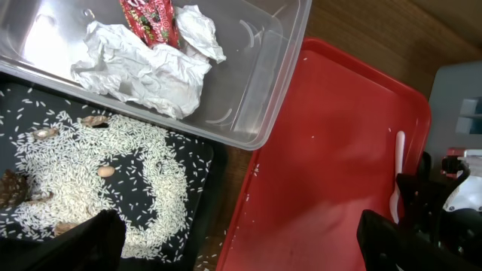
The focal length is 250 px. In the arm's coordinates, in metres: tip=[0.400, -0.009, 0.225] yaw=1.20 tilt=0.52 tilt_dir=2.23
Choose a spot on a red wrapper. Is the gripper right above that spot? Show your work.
Red wrapper: pixel (149, 13)
Going straight down, the gripper lands at: (189, 159)
Error right in the picture ≈ -0.048 m
Error up in the picture ≈ 0.166 m
Picture right, in the arm's axes = (cos(yaw), sin(yaw)) = (cos(1.20), sin(1.20)) = (0.362, 0.932)
Picture up, in the arm's axes = (-sin(yaw), cos(yaw)) = (-0.932, 0.362)
Move = error right * picture right + error up * picture up = -0.048 * (0.362, 0.932) + 0.166 * (-0.932, 0.362) = (-0.172, 0.015) m
Goal = tip + move = (0.400, -0.009) + (-0.172, 0.015) = (0.228, 0.006) m
Distance to move = sqrt((-0.172)^2 + 0.015^2) = 0.173 m
Lined up (within 0.02 m)? 0.173 >= 0.02, so no
